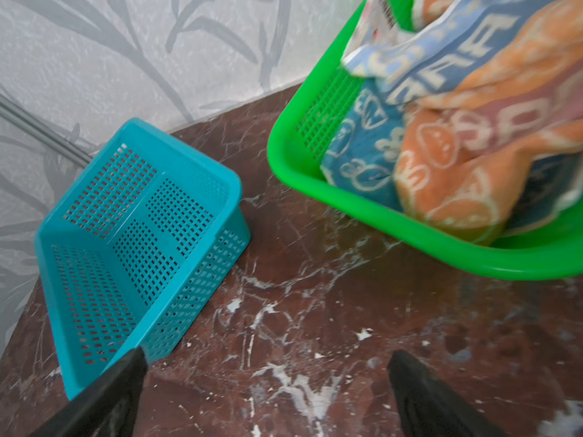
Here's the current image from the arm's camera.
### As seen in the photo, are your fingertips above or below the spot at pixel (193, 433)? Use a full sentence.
In the photo, the fingertips are above the spot at pixel (193, 433).

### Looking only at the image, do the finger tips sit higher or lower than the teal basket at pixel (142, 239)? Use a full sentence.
In the image, the finger tips appear lower than the teal basket at pixel (142, 239).

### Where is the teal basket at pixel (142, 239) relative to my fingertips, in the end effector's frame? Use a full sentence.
The gripper should go 222 mm to the left, 151 mm down and 341 mm forward.

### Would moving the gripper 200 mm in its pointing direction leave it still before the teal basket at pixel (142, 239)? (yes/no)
Yes

